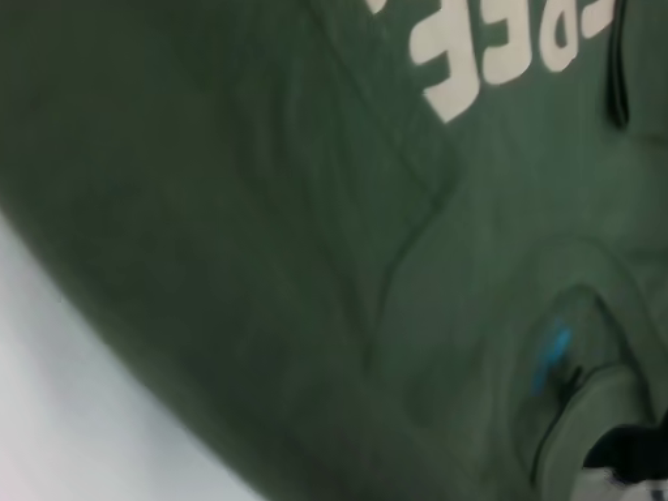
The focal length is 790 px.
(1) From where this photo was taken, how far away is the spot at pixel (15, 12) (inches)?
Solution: 5.9 in
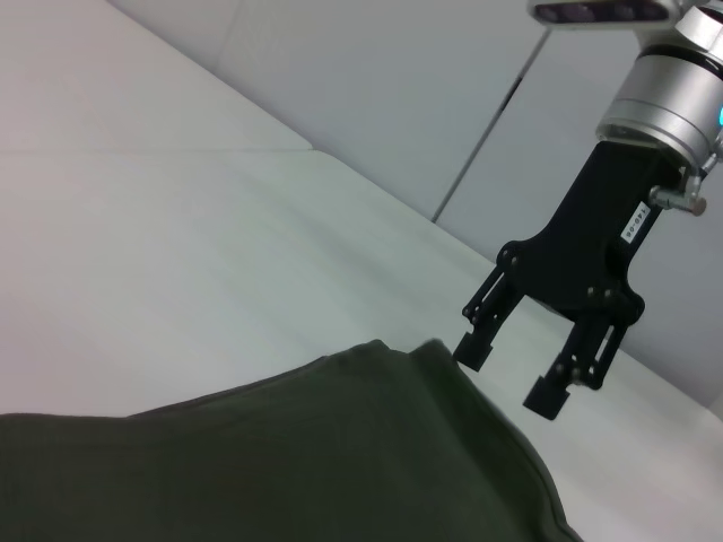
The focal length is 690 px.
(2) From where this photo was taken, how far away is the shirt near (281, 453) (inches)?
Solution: 13.1 in
